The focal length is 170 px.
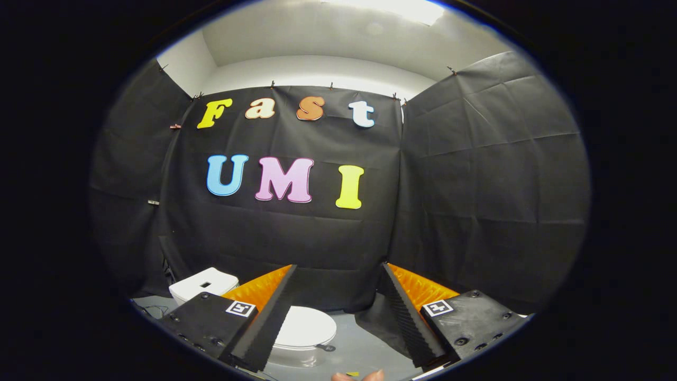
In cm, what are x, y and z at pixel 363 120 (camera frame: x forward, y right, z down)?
(116.3, 15.2, -62.6)

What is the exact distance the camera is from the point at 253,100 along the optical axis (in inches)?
41.68

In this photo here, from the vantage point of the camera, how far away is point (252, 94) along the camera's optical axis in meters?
1.06

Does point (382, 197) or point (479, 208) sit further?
point (382, 197)

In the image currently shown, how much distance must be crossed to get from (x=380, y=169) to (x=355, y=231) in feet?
1.67

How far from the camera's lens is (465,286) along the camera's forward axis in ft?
1.60

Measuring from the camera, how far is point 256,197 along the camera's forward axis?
100.2 cm

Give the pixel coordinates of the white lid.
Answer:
[307, 325]

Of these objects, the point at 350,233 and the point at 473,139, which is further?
the point at 350,233

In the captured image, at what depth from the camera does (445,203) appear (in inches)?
29.57

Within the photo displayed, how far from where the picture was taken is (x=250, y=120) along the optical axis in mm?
1043

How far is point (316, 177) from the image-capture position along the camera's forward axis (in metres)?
1.08

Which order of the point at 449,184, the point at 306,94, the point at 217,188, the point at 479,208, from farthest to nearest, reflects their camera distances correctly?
the point at 306,94 > the point at 217,188 > the point at 449,184 > the point at 479,208

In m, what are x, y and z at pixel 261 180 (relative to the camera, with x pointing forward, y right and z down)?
(1.020, -0.538, -0.099)

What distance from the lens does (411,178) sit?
1.03m

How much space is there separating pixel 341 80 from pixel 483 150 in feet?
4.38

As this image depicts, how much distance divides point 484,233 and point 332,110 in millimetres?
1301

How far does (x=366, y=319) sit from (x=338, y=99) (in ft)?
7.07
